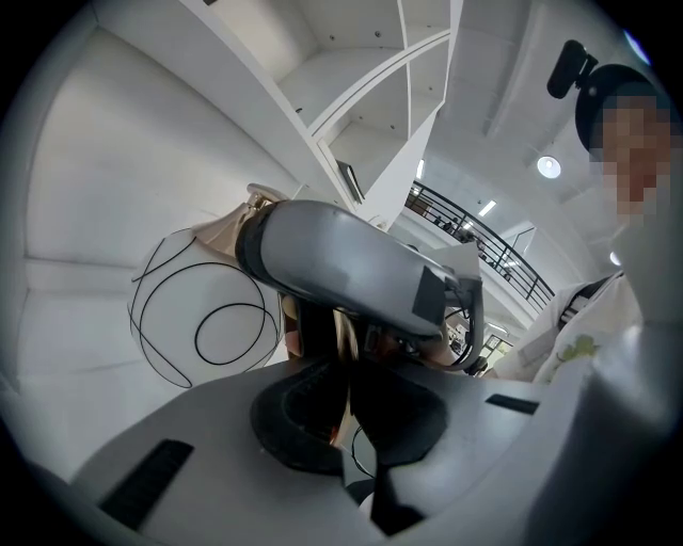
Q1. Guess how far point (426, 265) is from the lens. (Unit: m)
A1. Approximately 0.076m

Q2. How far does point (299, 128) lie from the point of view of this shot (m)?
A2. Approximately 0.176m

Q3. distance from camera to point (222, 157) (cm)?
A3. Approximately 28.1cm

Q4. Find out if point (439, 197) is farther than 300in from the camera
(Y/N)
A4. N

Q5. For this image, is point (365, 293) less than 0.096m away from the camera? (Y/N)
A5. Y

